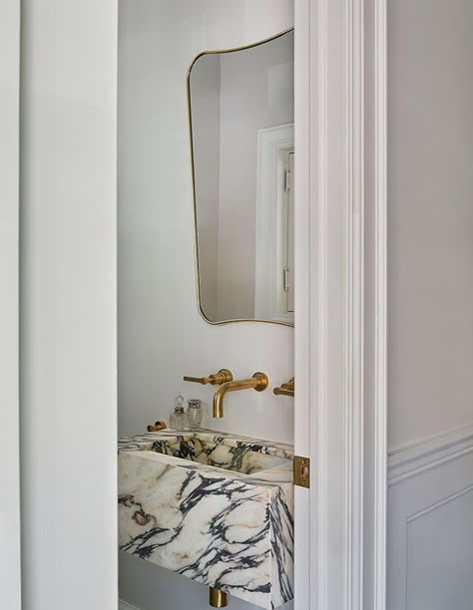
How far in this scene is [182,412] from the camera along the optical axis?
1898mm

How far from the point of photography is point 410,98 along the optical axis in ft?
4.47

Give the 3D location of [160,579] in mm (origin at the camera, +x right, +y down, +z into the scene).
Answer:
(-270, 973, 2027)

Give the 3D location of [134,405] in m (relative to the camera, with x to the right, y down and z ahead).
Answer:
(-0.38, 0.38, 2.15)

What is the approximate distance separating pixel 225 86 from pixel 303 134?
0.73 metres

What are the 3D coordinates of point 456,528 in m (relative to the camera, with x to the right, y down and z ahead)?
(0.59, 0.60, 1.53)

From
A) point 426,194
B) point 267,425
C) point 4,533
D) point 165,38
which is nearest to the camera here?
point 4,533

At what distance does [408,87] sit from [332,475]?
2.99 ft

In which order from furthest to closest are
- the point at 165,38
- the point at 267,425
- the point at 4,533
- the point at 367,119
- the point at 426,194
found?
1. the point at 165,38
2. the point at 267,425
3. the point at 426,194
4. the point at 367,119
5. the point at 4,533

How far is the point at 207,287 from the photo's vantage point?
1951 mm

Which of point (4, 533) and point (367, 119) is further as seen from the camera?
point (367, 119)

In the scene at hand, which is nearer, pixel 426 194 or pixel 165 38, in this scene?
pixel 426 194

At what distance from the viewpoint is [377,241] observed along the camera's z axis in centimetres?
122

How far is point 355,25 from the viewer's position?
1187 mm

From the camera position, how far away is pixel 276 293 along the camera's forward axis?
1732 mm

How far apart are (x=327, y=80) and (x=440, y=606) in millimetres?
1321

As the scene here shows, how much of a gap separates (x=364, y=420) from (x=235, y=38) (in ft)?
4.27

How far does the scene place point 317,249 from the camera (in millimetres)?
1235

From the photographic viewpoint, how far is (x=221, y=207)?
6.29 ft

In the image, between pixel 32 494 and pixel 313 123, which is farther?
pixel 313 123

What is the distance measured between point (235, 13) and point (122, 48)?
54 cm

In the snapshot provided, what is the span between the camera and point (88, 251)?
0.33 meters

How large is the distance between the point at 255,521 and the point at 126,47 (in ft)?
5.75
